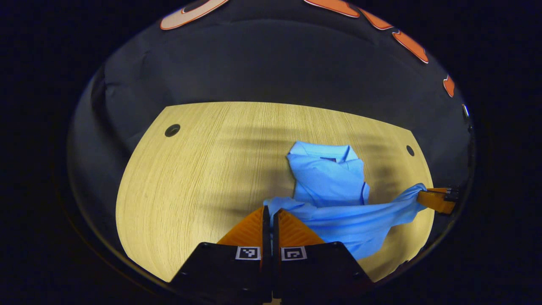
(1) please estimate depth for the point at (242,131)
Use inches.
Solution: 11.3 in
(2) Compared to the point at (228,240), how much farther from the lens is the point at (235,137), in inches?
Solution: 8.0 in
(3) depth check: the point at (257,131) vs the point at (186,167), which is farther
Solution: the point at (257,131)
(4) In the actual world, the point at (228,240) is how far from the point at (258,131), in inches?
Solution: 9.8 in
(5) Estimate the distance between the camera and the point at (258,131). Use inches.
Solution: 11.4 in
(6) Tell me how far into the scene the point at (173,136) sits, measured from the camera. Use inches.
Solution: 11.0 in
